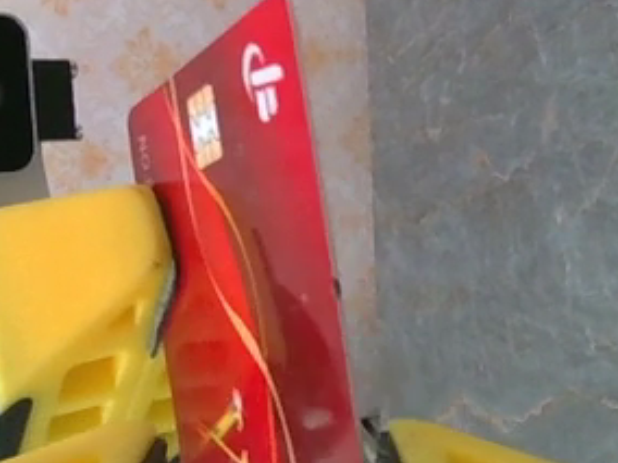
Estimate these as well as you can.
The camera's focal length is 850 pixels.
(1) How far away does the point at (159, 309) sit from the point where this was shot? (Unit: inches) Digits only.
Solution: 5.4
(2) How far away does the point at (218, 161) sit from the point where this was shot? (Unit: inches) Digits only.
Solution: 4.7
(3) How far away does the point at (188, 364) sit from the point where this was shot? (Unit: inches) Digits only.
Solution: 5.4
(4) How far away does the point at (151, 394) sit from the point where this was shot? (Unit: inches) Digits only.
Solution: 5.9
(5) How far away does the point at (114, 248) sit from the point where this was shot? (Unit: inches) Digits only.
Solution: 5.2
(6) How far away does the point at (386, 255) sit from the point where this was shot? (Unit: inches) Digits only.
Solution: 25.2
